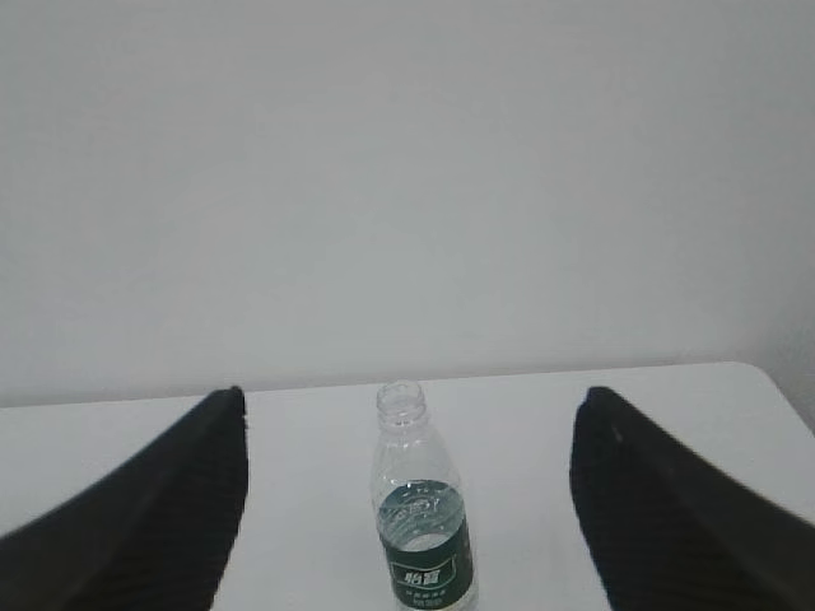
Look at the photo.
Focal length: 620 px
what move, relative to the hand itself, reaches the bottle @ (414, 476)
Right 0.9cm, down 19.3cm, forward 20.0cm.

